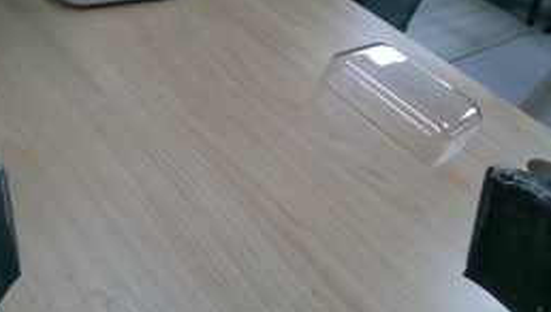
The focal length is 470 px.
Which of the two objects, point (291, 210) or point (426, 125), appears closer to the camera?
point (291, 210)

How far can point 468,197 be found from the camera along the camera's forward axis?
388 millimetres

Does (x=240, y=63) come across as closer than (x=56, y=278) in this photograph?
No

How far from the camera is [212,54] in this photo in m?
0.424

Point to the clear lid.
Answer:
(404, 101)

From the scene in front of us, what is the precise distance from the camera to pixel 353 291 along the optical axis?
282 millimetres

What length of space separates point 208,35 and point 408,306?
0.299 metres

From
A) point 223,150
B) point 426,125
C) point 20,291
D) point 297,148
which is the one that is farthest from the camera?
point 426,125

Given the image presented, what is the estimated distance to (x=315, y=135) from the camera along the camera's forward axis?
38.2 centimetres

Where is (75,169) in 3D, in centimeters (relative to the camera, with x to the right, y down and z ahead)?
(-12.5, 0.9, 27.8)

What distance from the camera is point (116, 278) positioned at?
0.235m

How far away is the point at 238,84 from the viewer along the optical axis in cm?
40.2

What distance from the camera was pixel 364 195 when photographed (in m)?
0.347

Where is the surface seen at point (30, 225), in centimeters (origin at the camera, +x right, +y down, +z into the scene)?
(-13.5, 3.8, 24.0)

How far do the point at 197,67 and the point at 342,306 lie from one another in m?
0.235

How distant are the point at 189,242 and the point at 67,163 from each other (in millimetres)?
93

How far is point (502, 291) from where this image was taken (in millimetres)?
90

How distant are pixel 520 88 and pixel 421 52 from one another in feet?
6.222
